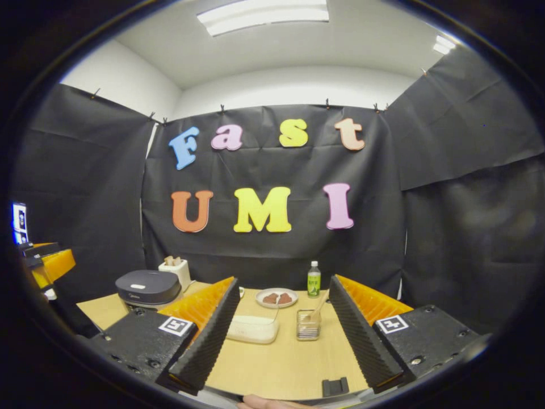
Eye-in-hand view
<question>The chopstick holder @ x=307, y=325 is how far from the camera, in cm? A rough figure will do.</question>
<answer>42</answer>
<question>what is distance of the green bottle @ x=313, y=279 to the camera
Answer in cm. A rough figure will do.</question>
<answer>78</answer>
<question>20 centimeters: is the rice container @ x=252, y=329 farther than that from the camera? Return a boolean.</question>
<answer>true</answer>
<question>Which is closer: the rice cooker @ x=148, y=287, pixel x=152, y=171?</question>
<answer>rice cooker @ x=148, y=287</answer>
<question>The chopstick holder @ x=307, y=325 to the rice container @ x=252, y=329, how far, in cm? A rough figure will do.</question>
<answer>16</answer>
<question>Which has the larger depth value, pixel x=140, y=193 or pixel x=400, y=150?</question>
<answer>pixel x=140, y=193</answer>
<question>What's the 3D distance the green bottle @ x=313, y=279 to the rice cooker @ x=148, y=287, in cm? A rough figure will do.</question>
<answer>70</answer>
